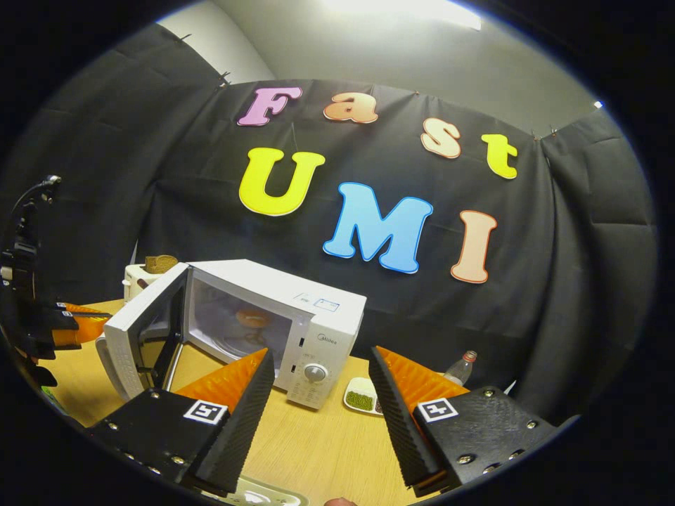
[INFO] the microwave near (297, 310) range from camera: 37.6 cm
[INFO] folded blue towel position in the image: No folded blue towel visible
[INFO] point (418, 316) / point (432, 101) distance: 111.0 cm
